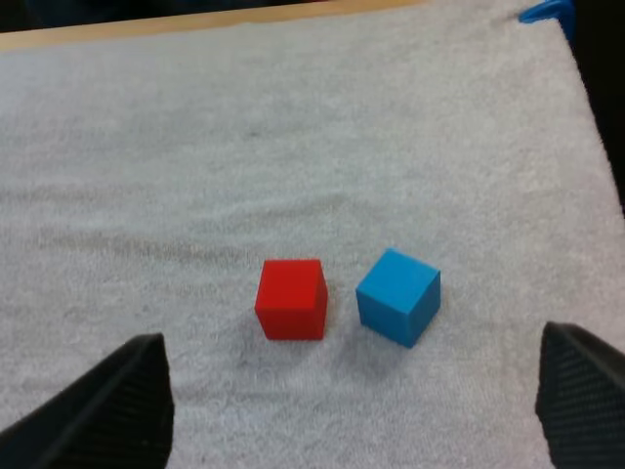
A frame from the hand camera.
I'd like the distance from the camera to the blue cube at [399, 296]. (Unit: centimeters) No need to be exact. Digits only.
36
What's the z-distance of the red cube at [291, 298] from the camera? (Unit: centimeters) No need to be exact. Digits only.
38
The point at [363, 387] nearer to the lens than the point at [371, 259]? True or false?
True.
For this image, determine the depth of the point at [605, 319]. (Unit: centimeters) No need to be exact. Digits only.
38
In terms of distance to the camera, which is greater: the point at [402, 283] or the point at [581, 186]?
point at [581, 186]
